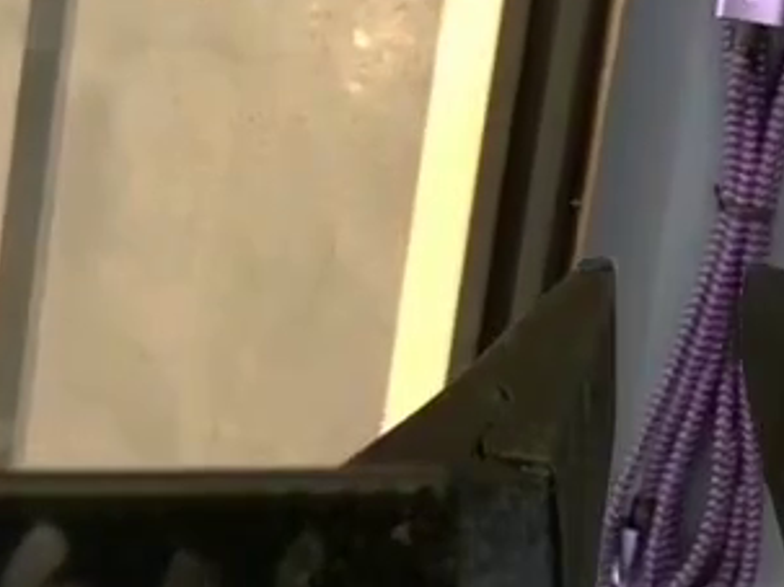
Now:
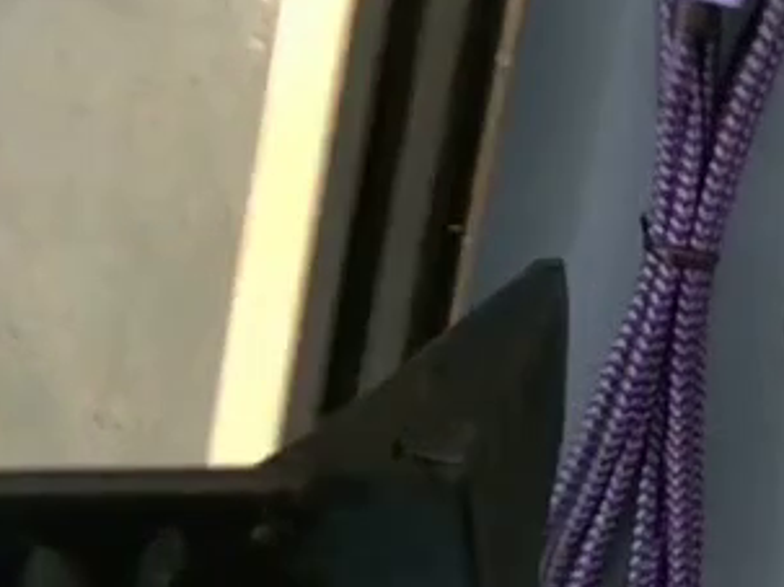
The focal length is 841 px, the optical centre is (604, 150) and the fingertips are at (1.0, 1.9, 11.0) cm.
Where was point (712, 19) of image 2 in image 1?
[762, 36]
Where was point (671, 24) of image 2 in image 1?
[731, 41]
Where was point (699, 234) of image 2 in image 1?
[759, 195]
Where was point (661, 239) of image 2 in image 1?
[730, 200]
